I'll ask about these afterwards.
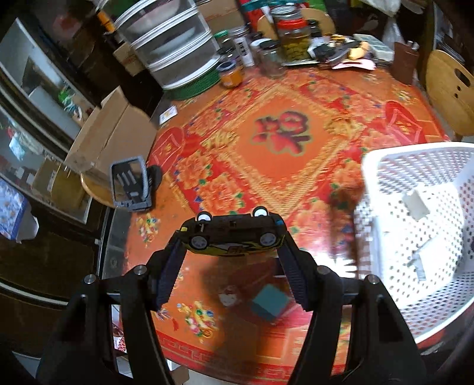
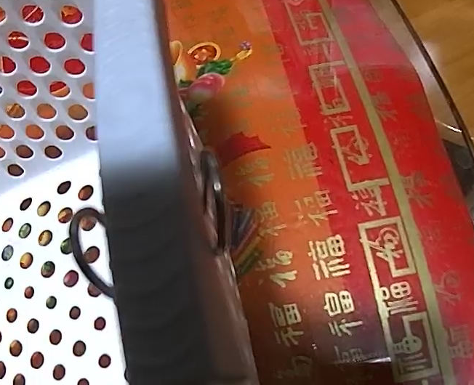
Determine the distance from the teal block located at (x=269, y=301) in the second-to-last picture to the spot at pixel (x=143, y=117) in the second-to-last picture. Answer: around 21.7 inches
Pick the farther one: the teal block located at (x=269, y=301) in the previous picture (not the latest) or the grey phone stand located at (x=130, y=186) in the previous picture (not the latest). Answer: the grey phone stand
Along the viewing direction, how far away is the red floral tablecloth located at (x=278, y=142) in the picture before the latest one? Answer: around 14.2 inches
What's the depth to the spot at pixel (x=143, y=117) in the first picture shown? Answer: around 18.9 inches
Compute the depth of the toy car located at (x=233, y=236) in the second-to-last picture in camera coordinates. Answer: around 4.0 inches
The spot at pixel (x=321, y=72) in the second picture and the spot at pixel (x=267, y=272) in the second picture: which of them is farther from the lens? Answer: the spot at pixel (x=321, y=72) in the second picture
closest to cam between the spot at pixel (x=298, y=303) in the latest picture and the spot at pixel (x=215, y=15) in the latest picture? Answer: the spot at pixel (x=298, y=303) in the latest picture
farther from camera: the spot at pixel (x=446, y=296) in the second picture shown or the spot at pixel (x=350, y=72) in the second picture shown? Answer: the spot at pixel (x=350, y=72) in the second picture shown
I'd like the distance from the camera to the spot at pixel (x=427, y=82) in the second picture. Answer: around 7.9 inches
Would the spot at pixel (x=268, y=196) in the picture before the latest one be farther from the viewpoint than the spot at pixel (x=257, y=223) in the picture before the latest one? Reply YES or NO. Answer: YES
